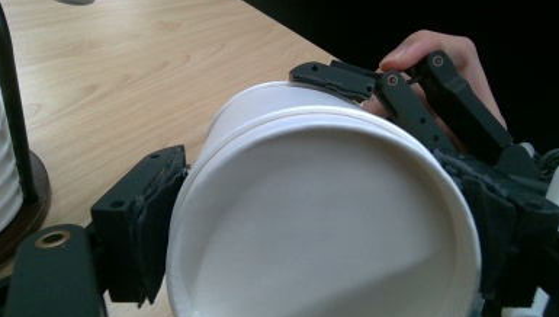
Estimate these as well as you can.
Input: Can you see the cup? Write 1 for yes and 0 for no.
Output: 1
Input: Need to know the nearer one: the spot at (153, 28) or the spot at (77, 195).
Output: The spot at (77, 195) is the nearer one.
